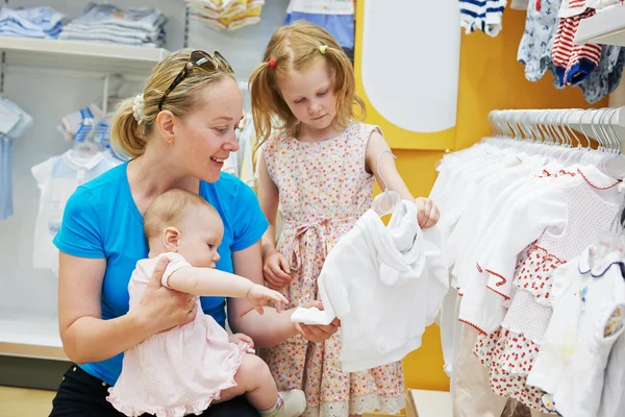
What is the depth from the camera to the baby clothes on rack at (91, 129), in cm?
338.7
